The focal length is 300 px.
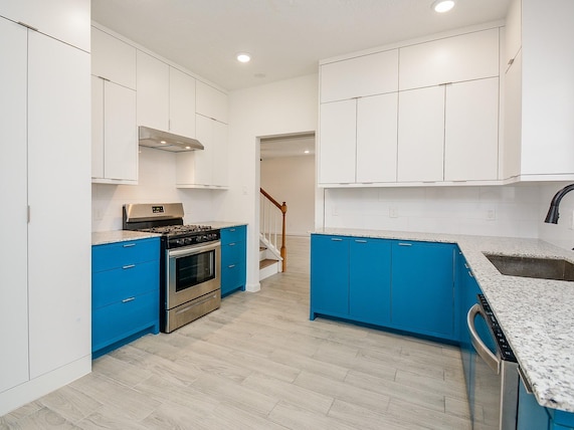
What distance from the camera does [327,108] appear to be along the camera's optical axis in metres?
3.33

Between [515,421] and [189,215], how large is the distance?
12.5 feet

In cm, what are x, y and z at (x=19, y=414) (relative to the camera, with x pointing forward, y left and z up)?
(180, 158, -118)

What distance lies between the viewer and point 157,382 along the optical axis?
2118mm

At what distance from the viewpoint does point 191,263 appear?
3138 mm

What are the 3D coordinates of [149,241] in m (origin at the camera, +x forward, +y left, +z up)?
(2.77, 1.26, -0.24)

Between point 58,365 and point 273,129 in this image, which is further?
point 273,129

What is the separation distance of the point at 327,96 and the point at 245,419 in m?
3.02

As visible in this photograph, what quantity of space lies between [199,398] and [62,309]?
3.63ft

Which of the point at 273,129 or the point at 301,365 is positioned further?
the point at 273,129

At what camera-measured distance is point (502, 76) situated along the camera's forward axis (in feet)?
8.47

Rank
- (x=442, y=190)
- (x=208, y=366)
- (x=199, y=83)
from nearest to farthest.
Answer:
(x=208, y=366)
(x=442, y=190)
(x=199, y=83)

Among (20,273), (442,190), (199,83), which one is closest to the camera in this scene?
(20,273)

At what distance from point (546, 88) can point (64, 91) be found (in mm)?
3259

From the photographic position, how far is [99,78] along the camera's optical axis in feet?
8.78

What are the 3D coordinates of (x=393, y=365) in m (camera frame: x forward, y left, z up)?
(2.34, -0.83, -1.17)

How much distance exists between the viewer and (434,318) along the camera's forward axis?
267cm

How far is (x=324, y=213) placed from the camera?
12.1 ft

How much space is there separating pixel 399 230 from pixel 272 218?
309 centimetres

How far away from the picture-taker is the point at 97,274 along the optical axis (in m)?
2.35

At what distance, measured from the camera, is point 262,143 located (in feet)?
22.6

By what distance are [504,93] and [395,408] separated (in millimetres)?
2624

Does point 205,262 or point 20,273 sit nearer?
point 20,273
